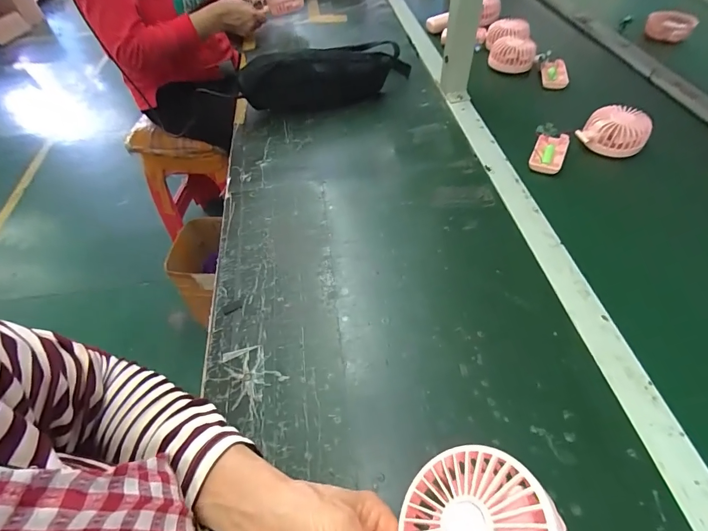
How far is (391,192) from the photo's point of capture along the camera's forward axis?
548 millimetres

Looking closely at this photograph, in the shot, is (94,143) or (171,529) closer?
(171,529)

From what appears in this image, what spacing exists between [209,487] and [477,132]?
0.63m

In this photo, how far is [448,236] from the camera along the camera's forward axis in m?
0.49

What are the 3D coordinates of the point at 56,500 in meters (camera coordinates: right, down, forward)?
(-0.142, 0.112, 0.176)

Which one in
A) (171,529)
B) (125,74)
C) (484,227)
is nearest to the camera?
(171,529)

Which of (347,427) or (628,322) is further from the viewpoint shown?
(628,322)

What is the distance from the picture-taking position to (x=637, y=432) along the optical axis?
13.14 inches

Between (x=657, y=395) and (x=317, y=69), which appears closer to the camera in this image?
(x=657, y=395)

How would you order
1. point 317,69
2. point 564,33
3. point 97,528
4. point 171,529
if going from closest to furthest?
point 97,528, point 171,529, point 317,69, point 564,33

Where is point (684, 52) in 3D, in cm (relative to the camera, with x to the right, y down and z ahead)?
(94.2, -60.8, 105.5)

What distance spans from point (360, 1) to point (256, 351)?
1047 mm

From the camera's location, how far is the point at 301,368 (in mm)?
390

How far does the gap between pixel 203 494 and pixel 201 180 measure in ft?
4.37

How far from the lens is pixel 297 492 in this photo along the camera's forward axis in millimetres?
240

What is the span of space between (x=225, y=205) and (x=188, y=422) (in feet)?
1.16

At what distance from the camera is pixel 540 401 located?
13.97 inches

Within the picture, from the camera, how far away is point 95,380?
29.6cm

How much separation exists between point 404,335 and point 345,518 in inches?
8.33

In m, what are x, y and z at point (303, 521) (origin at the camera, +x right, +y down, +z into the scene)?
(-0.031, 0.153, 0.222)

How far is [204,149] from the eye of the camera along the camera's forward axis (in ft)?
3.30

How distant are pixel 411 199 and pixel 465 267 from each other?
0.14 metres

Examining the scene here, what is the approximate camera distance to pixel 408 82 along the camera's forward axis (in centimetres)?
74.6
